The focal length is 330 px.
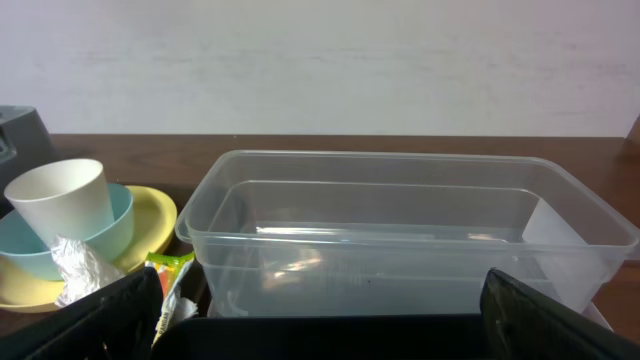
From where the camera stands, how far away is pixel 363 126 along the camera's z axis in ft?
2.040

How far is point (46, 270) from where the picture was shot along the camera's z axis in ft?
0.950

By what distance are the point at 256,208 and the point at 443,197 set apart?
0.650 feet

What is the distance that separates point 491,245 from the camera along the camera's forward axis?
21.2 centimetres

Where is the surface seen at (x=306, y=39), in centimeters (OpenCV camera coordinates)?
(-1.8, -23.4, 54.3)

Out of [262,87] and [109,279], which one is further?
[262,87]

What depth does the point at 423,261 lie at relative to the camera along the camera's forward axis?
0.722ft

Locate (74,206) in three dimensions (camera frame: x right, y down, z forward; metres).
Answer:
(-0.217, 0.025, 0.287)

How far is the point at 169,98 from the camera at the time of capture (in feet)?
1.974

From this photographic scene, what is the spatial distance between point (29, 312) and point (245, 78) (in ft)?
1.437

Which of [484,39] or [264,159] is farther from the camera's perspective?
[484,39]

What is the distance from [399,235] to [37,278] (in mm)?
362

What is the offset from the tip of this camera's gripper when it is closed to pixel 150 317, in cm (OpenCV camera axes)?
(-4.7, 0.4, -0.4)

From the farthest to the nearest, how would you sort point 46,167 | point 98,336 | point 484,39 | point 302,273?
point 484,39 > point 46,167 > point 302,273 > point 98,336

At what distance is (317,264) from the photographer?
0.227 metres

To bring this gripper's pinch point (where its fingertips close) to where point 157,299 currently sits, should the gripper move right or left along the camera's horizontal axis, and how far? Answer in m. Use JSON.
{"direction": "left", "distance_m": 0.047}

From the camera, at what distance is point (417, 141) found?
0.601 meters

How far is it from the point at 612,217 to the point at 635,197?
0.305m

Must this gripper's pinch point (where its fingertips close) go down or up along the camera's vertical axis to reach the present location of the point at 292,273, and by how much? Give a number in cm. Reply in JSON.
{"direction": "down", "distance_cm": 3.4}

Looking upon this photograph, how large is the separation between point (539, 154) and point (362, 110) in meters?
0.314

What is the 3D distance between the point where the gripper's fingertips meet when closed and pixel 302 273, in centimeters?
14.2

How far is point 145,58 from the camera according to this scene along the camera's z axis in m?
0.566

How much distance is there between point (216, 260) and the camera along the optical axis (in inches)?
9.01

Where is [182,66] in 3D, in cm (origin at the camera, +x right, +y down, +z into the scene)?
(-23.8, -19.8, 57.1)

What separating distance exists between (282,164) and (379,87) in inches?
13.07

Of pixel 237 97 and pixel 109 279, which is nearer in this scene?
pixel 109 279

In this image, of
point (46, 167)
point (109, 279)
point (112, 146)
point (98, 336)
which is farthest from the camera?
point (112, 146)
